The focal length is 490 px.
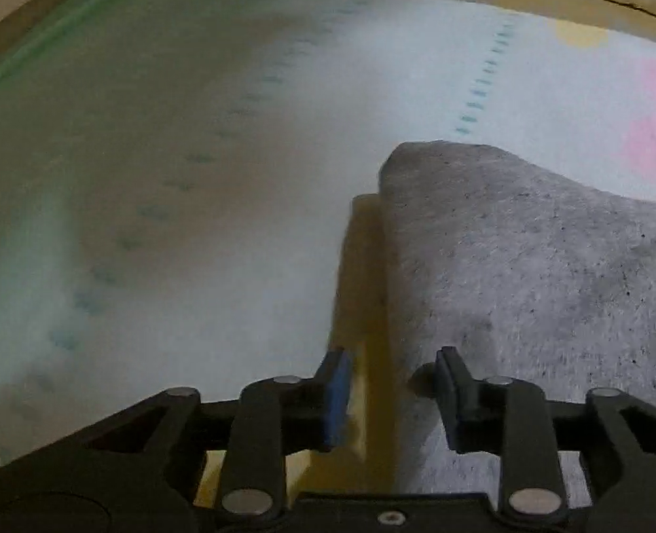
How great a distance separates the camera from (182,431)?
0.08 metres

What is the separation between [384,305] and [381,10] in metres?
0.33

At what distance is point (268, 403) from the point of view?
0.09 meters

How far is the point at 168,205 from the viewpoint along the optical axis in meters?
0.27

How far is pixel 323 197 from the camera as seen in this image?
0.879 feet

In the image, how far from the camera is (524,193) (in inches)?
7.64

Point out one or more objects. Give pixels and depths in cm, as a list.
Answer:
- bed [160,132]: 32.2 cm
- grey pants [618,289]: 16.6 cm

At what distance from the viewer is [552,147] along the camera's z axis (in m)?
0.28

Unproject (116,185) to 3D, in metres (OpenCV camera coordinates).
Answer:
(-0.136, -0.049, 0.291)

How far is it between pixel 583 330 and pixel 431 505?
4.90 inches

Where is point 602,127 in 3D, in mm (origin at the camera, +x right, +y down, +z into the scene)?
(189, -97, 294)

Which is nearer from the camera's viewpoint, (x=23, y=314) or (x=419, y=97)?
(x=23, y=314)

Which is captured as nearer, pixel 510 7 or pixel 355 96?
pixel 355 96

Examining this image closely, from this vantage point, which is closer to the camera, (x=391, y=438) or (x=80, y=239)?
(x=391, y=438)

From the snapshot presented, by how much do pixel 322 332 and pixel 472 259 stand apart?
0.07 metres

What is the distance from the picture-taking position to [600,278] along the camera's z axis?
169 mm

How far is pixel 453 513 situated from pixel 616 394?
0.05 metres

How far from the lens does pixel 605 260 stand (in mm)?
173
